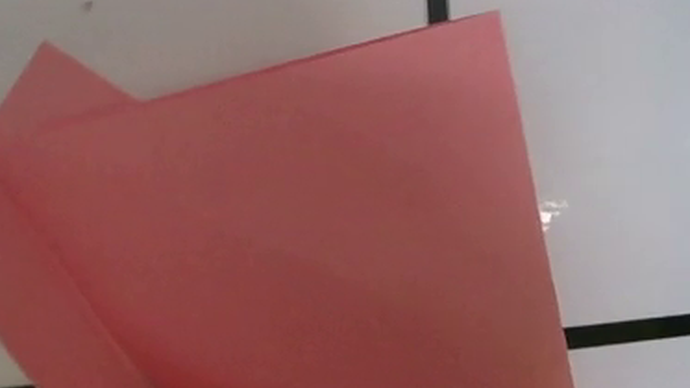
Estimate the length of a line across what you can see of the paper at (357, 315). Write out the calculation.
Physical span ~ 8.9 cm
Edges: (2, 341), (554, 302)
Apparent span = sqrt((554 - 2)**2 + (341 - 302)**2) = 553 px
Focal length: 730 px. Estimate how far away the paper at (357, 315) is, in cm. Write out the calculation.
Depth = focal length * physical span / apparent span = 730 * 8.9 / 553 = 11.7 cm
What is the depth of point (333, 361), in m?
0.12
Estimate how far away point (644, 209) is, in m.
0.13
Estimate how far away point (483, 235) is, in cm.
12.1
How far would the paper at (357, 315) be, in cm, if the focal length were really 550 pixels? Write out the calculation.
Depth = focal length * physical span / apparent span = 550 * 8.9 / 553 = 8.9 cm
